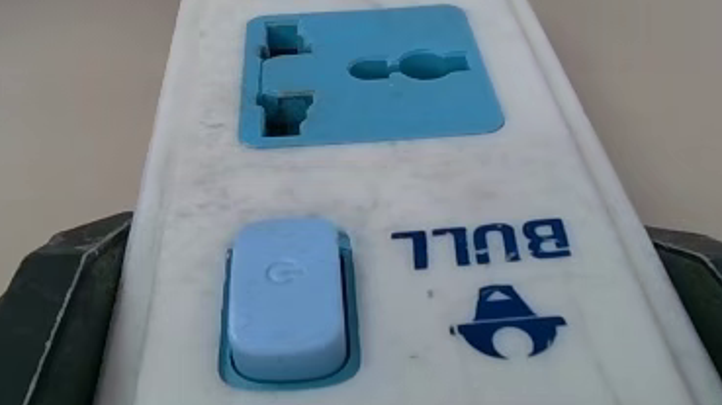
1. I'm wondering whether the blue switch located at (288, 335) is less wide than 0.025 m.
yes
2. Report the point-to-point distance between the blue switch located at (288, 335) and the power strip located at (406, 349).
0.011 m
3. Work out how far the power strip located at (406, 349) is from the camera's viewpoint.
0.070 m
